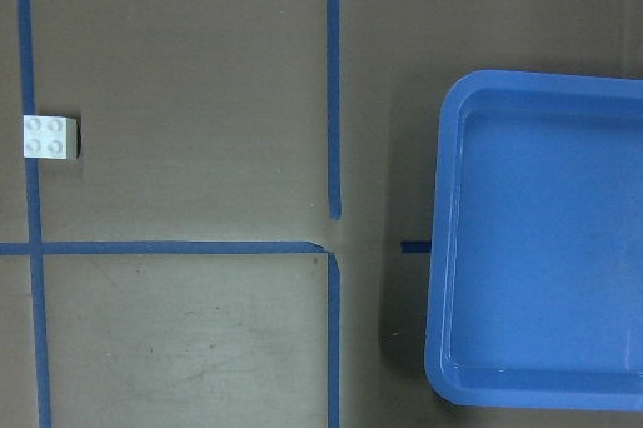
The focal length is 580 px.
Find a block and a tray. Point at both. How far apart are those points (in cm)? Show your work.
Block: pixel (48, 135), depth ≈ 45.5 cm
Tray: pixel (604, 242), depth ≈ 49.3 cm
Offset across the image ≈ 46.0 cm
Depth offset = 49.3 − 45.5 = 3.8 cm
Distance = √(offset across the image² + depth offset²) = √(46.0² + 3.8²) = 46.2 cm
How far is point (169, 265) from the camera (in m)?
0.479
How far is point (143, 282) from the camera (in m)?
0.479
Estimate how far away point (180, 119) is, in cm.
46.7
